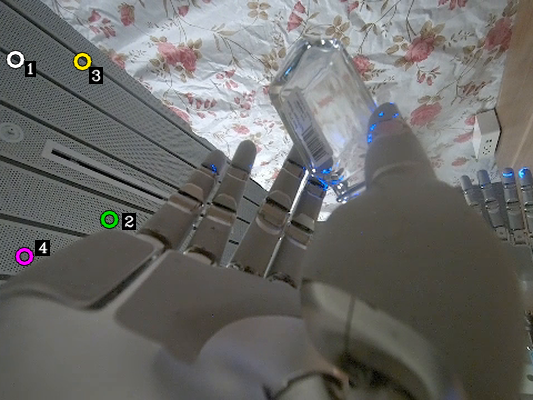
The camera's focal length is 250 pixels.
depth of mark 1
43.0 inches.
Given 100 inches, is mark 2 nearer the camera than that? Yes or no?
Yes.
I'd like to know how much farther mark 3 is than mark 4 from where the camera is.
11.3 inches.
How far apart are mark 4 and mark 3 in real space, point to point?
35.3 inches.
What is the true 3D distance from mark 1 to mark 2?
28.2 inches.
